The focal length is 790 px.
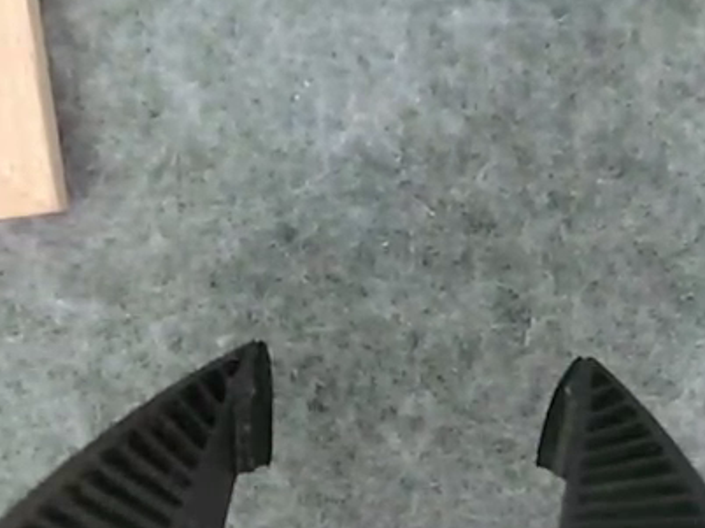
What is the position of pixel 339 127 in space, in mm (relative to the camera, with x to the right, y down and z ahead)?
(-2, -24, 135)

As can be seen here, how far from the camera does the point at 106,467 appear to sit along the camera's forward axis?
0.315 ft

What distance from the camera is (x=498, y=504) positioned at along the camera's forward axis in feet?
0.49

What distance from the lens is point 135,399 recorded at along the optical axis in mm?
135

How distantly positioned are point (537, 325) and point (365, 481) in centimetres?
4.2

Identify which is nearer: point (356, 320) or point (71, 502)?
point (71, 502)

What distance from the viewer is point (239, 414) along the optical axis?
0.378 ft

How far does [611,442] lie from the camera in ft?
0.35

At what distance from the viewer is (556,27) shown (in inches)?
5.51

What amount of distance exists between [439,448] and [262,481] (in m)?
0.03

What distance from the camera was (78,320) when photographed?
5.17 inches

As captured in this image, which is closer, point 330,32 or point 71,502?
point 71,502

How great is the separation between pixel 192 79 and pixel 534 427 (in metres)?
0.09

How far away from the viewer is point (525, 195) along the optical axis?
14.3cm

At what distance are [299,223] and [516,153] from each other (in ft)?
0.13

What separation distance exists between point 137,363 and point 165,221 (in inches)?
0.97

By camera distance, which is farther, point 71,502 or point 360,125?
point 360,125

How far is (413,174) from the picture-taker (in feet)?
0.46

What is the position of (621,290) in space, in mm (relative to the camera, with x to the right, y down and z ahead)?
(50, 5, 148)

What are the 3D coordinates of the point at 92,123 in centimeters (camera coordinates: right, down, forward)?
(-4.3, -2.3, 12.8)

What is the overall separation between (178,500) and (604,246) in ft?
0.30
